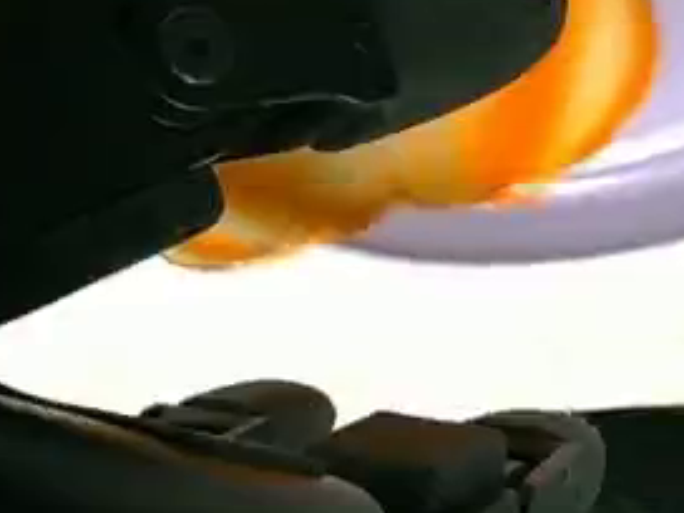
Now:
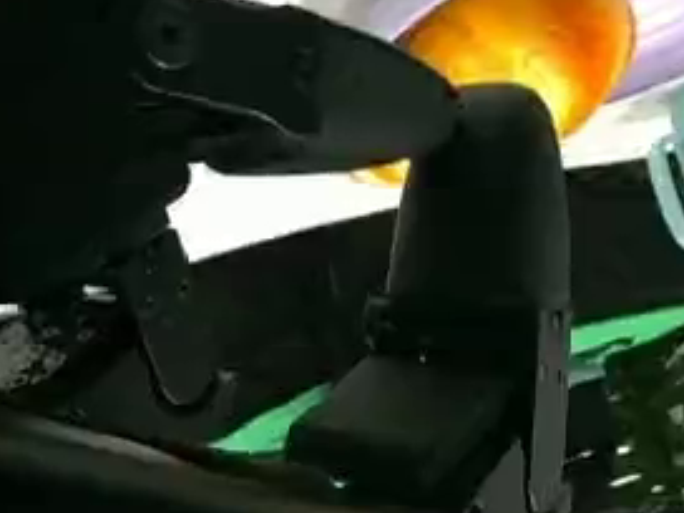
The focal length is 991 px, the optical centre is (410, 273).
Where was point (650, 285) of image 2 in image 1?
out of view
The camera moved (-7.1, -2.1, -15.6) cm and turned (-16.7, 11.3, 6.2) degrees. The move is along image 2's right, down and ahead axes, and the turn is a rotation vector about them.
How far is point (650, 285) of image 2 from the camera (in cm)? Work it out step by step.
In image 1: out of view, so can't triangulate
Depth by eye ≈ 106.4 cm
